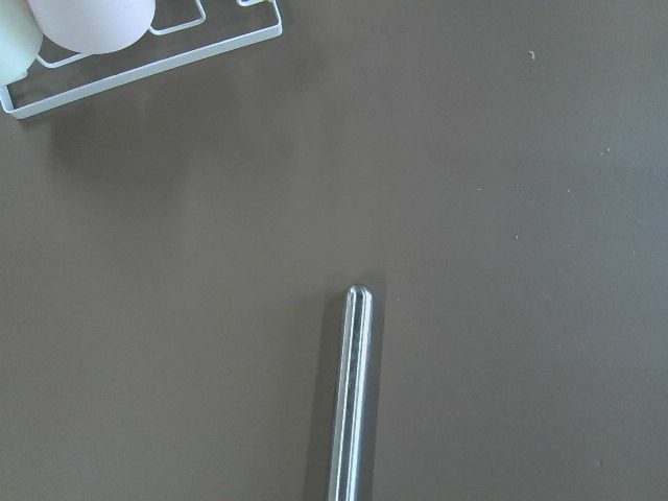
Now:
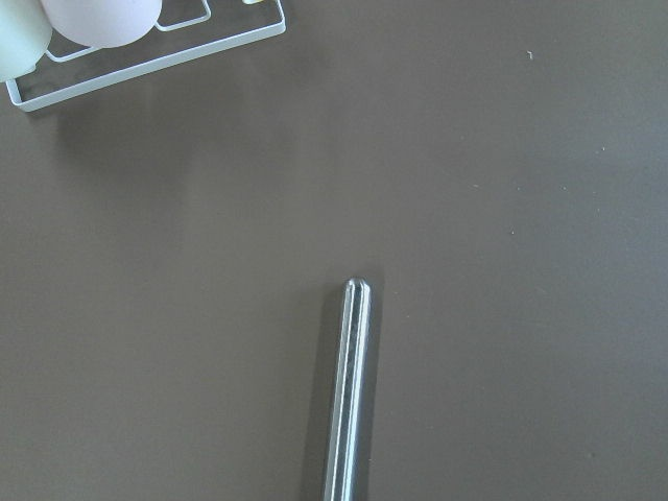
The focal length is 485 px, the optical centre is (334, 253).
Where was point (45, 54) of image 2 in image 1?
[36, 60]
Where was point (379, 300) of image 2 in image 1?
[381, 307]
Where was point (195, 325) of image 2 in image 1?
[193, 335]
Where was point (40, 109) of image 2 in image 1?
[31, 116]
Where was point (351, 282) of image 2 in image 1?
[352, 289]
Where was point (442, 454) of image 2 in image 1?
[447, 464]
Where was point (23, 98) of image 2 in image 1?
[15, 105]
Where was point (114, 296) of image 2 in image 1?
[110, 307]
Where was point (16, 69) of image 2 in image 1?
[7, 76]
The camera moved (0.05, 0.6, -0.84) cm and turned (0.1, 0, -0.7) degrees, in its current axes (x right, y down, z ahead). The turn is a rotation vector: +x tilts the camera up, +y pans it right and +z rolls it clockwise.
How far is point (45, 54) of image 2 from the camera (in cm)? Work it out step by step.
In image 1: (36, 60)
Lens distortion: small
Without the rotation = (36, 60) rotated by (-0.1, 0, 0.7) degrees = (39, 57)
Parallax in x = 39 - 45 = -6 px, too small to triangulate
Depth by eye ≈ 39.3 cm
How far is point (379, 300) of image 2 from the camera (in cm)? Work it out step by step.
In image 1: (381, 307)
Lens distortion: small
Without the rotation = (381, 307) rotated by (-0.1, 0, 0.7) degrees = (380, 308)
Parallax in y = 308 - 300 = 8 px, too small to triangulate
Depth by eye ≈ 39.4 cm
